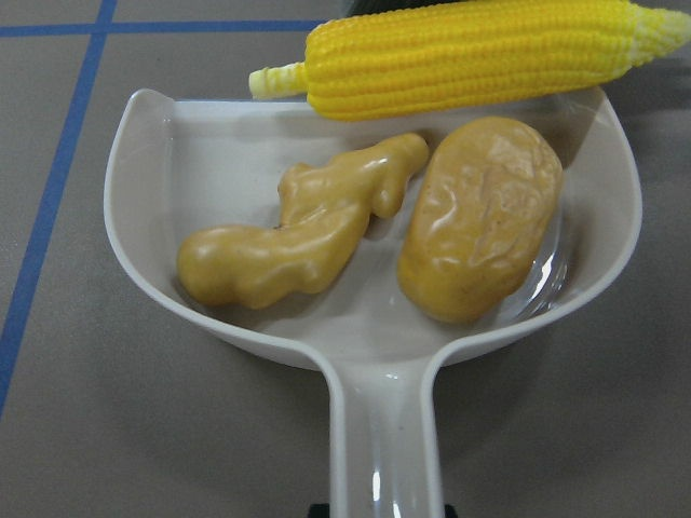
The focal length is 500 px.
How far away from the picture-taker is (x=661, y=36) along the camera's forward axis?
0.225 meters

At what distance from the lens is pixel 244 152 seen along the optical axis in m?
0.259

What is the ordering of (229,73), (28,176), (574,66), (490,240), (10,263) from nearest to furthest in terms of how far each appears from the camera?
1. (490,240)
2. (574,66)
3. (10,263)
4. (28,176)
5. (229,73)

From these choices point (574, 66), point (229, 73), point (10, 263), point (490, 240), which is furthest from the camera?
point (229, 73)

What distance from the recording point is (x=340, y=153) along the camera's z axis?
0.757 feet

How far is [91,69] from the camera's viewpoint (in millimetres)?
301

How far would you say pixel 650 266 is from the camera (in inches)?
9.51

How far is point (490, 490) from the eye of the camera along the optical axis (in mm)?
197

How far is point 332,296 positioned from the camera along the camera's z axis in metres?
0.221

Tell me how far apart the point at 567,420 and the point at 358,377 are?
0.335 feet

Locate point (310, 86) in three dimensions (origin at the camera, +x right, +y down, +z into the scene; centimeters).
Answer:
(-1.6, -8.0, 23.0)

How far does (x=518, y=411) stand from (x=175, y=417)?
144mm

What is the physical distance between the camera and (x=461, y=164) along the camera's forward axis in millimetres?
199

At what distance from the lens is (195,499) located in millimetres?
196

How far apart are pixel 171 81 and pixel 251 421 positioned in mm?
204

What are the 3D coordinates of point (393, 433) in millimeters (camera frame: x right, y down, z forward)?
(15, 54, 159)

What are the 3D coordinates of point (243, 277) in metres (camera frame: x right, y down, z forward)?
(-0.041, 0.006, 0.203)

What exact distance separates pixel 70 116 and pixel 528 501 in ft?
0.990

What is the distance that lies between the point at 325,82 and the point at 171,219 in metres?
0.098

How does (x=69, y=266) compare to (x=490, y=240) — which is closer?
(x=490, y=240)

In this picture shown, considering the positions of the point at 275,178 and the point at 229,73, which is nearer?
the point at 275,178

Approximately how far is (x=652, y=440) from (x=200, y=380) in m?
0.191

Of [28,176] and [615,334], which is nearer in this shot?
[615,334]
